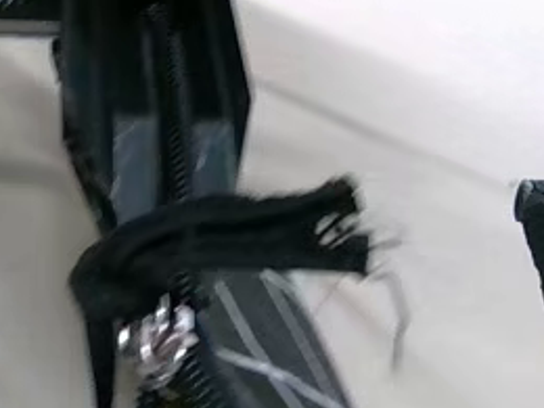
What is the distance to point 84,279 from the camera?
11.8 centimetres

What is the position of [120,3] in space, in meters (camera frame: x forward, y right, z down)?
(0.160, -0.030, -0.040)

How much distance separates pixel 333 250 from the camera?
0.121 metres

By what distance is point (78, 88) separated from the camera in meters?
0.145

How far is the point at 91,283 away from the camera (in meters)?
0.117

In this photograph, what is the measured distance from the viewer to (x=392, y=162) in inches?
12.87

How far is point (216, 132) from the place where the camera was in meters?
0.149

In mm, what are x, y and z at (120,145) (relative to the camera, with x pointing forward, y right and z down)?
(139, -26, -10)

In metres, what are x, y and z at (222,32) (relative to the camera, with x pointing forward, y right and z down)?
(0.161, -0.010, -0.034)

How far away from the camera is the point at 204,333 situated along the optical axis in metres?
0.116

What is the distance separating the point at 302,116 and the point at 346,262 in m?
0.205

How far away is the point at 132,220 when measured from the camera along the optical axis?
0.120 meters

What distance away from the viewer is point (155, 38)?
15.9 cm
